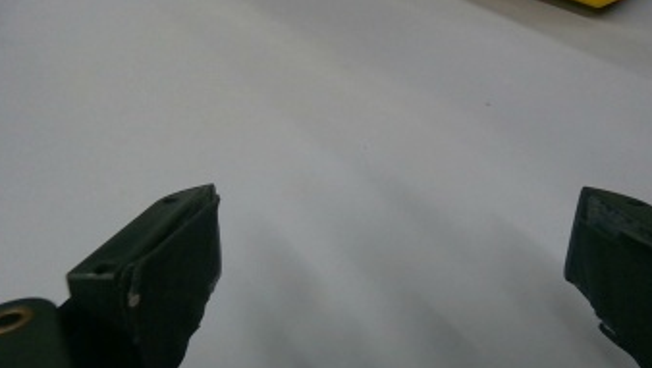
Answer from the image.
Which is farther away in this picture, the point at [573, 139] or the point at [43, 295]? The point at [573, 139] is more distant.
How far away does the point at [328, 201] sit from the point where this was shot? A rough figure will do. That's 162 millimeters.
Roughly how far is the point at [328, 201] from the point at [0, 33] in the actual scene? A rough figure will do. Approximately 246 millimeters.
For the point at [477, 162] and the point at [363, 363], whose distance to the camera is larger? The point at [477, 162], it's more distant.
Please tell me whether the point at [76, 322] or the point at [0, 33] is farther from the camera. The point at [0, 33] is further.
